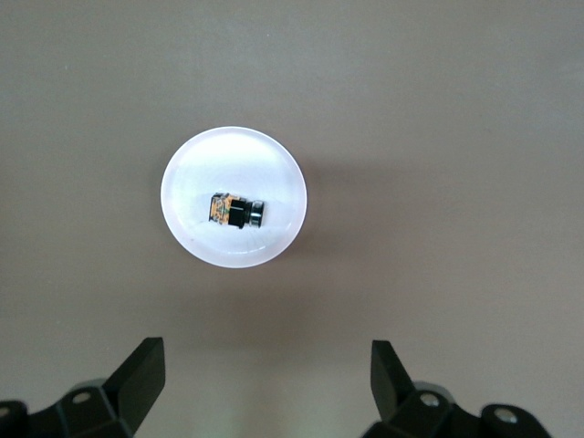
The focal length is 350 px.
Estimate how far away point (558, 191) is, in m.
0.489
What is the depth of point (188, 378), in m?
0.543
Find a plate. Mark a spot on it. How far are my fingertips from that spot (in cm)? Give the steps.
Where the fingertips would meet: pixel (271, 349), depth ≈ 16.4 cm
Plate: pixel (240, 161), depth ≈ 45.3 cm
Forward = object depth - fingertip depth = 45.3 - 16.4 = 28.9 cm
Right of the fingertips ≈ -5.8 cm
Down from the fingertips ≈ -13.5 cm
Distance = √(forward² + right² + down²) = √(28.9² + (-5.8)² + (-13.5)²) = 32.4 cm
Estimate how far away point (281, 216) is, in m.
0.476
